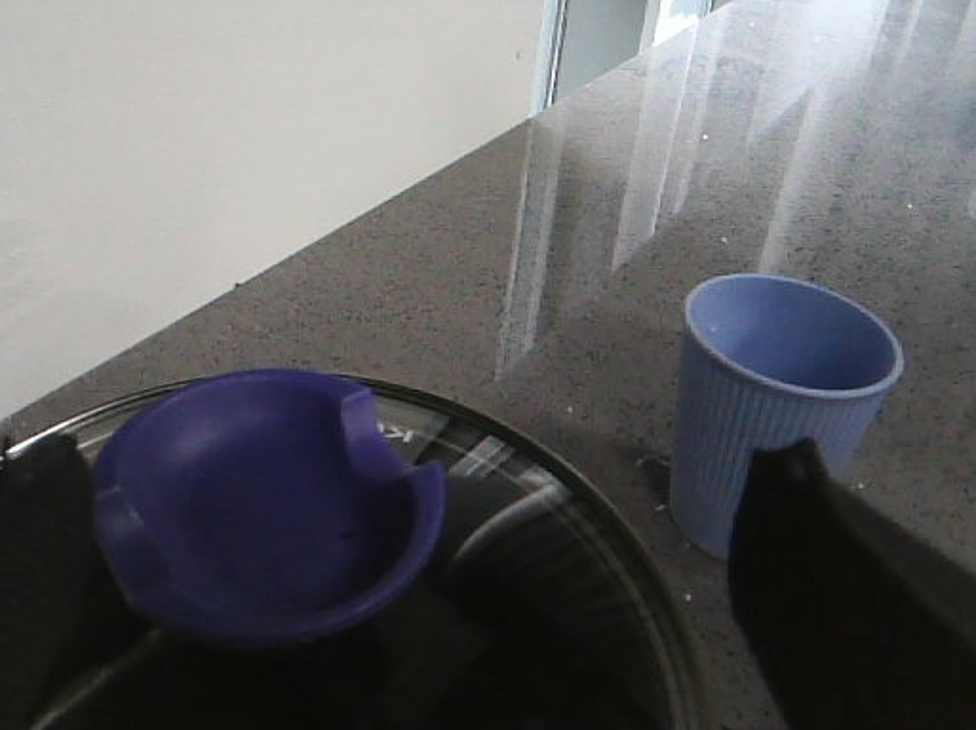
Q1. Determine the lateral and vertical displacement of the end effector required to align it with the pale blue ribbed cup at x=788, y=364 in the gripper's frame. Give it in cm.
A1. right 16.4 cm, then down 12.1 cm

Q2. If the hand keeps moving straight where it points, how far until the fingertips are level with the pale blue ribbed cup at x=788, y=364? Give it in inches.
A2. 10.4 in

